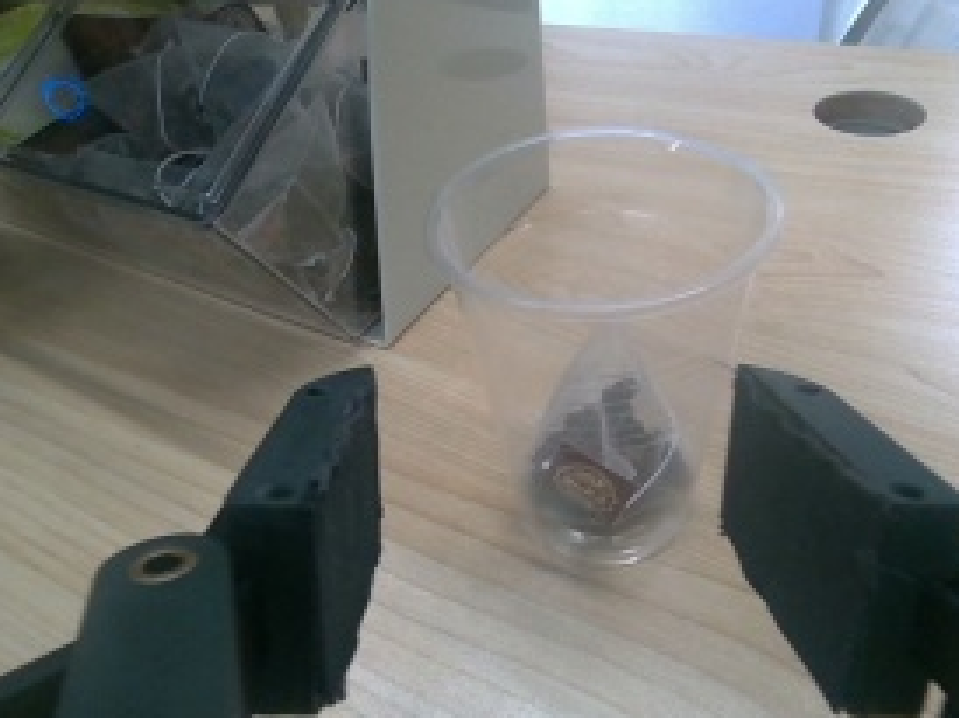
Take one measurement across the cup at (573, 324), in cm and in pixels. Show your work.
Physical size ~ 9.9 cm
Opposite edges: (518, 504), (634, 130)
Apparent size = sqrt((634 - 518)**2 + (504 - 130)**2) = 392 px
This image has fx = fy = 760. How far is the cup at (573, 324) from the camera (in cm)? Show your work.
Distance from the camera = focal length * physical size / apparent size = 760 * 9.9 / 392 = 19.2 cm
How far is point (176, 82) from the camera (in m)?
0.285
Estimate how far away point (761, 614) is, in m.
0.185
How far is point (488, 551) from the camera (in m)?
0.207
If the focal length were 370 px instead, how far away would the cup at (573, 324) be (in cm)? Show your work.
Distance from the camera = focal length * physical size / apparent size = 370 * 9.9 / 392 = 9.3 cm
